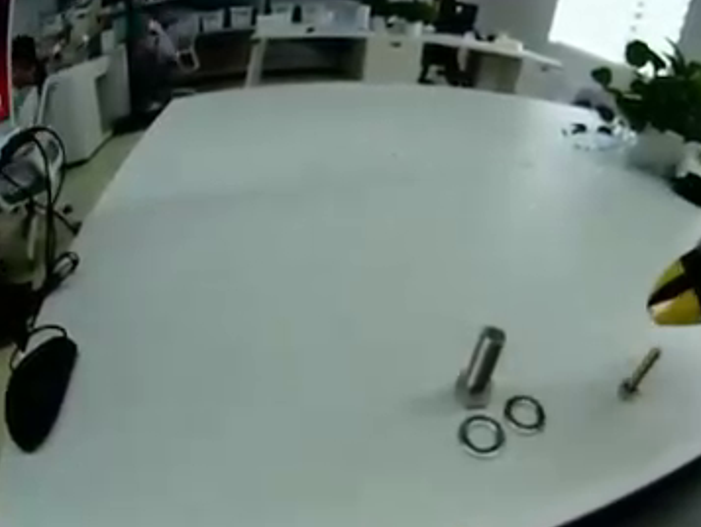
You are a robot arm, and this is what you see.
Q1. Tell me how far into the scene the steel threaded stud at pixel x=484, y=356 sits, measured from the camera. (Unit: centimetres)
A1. 27.7 centimetres.

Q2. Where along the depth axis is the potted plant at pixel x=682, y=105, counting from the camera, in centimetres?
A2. The depth is 69.3 centimetres.

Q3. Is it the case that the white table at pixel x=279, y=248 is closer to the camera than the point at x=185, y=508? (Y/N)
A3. N

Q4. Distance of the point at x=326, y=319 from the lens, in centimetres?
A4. Roughly 37.4 centimetres.

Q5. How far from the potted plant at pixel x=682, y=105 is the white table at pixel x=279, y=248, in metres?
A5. They're about 0.934 metres apart.

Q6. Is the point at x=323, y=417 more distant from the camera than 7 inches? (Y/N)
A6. Y

